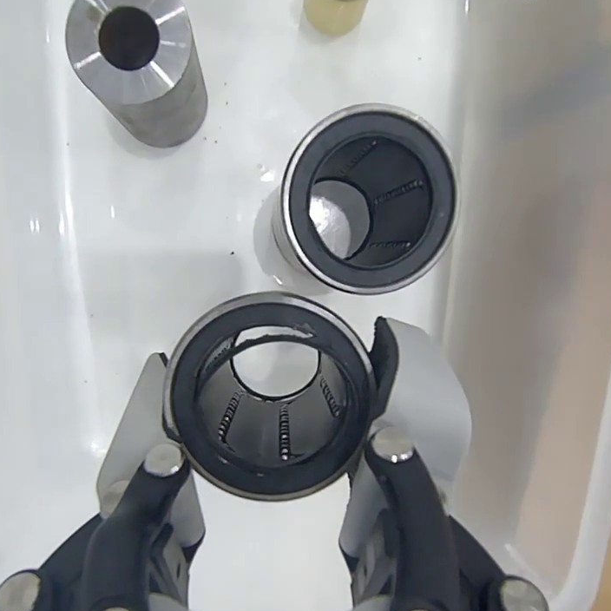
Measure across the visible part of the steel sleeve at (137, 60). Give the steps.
True span ≈ 3.6 cm
Edge pixels: (78, 75), (195, 46)
Span in the image = √((195 − 78)² + (75 − 46)²) = 121 px
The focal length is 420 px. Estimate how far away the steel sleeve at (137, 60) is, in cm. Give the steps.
Depth = focal length × true span ÷ span in the image = 420 × 3.6 ÷ 121 = 12.5 cm
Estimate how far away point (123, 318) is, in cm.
19.0
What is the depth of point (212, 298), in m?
0.19
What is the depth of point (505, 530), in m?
0.15
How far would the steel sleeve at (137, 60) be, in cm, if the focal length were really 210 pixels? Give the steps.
Depth = focal length × true span ÷ span in the image = 210 × 3.6 ÷ 121 = 6.2 cm
